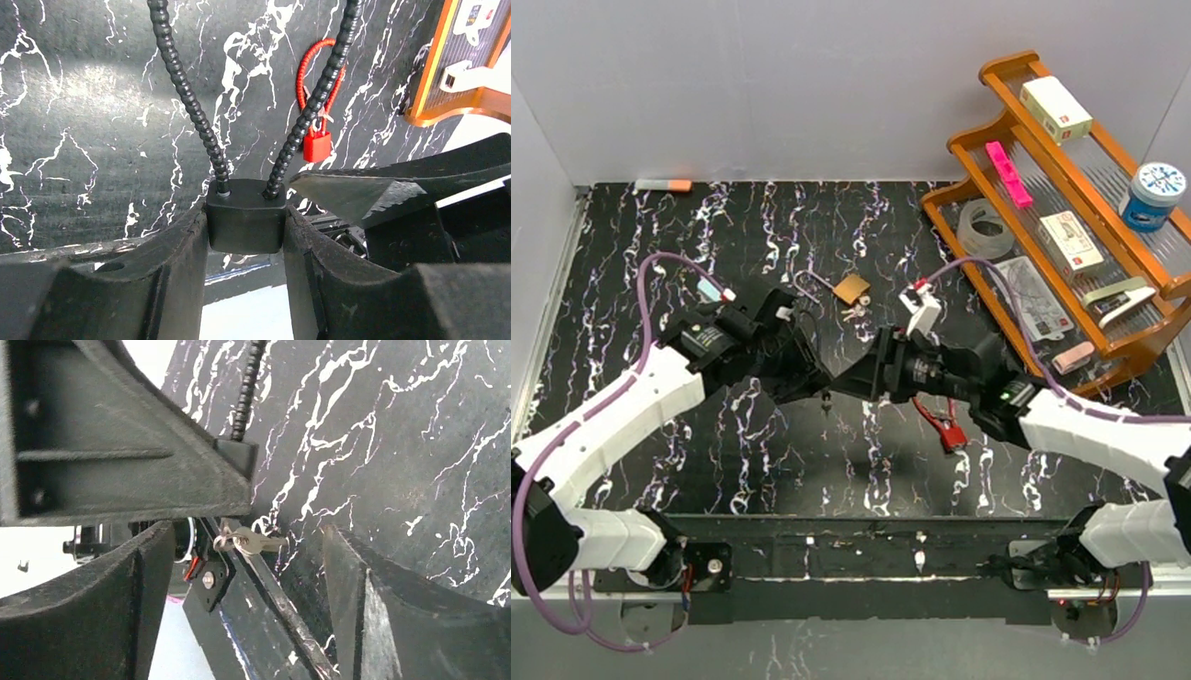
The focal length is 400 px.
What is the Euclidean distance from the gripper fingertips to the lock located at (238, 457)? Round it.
0.03 meters
